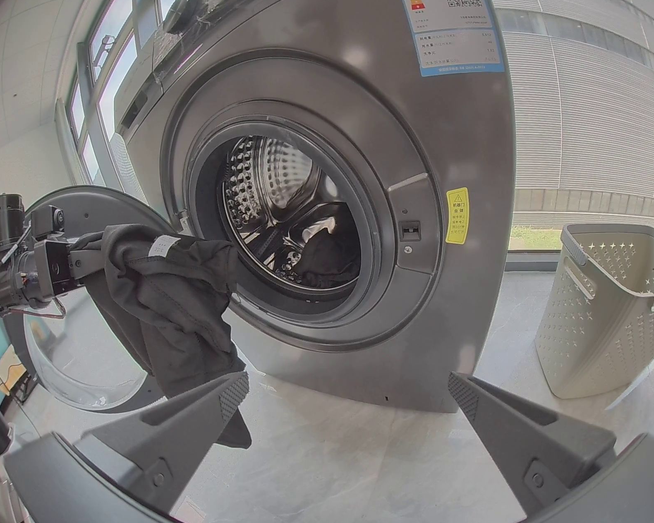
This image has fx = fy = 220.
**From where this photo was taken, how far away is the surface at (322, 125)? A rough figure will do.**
0.18 meters

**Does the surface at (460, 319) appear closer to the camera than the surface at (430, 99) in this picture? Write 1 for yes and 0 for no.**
0

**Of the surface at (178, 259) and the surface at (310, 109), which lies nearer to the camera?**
the surface at (310, 109)

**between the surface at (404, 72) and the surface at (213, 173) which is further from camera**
the surface at (213, 173)

